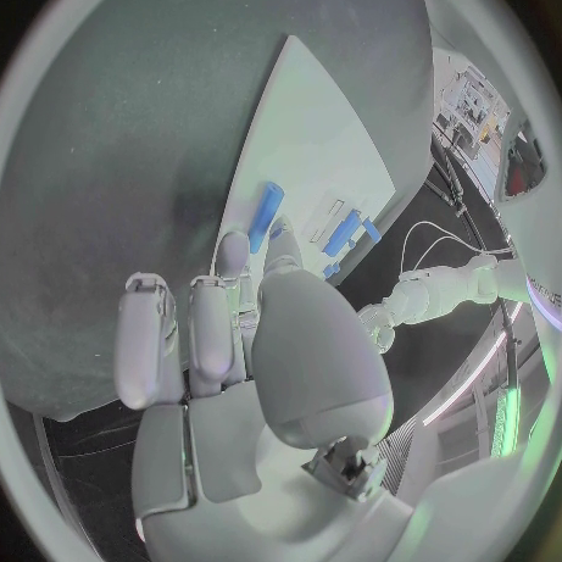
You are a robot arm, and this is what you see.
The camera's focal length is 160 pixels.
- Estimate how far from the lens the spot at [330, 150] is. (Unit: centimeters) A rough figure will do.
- about 12 centimeters
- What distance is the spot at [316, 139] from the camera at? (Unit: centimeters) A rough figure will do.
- about 11 centimeters
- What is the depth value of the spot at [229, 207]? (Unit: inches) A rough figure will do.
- about 4 inches
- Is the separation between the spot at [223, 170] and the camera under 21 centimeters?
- yes
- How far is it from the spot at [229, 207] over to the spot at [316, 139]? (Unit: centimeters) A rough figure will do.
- about 8 centimeters
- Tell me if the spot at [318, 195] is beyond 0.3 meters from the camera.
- no
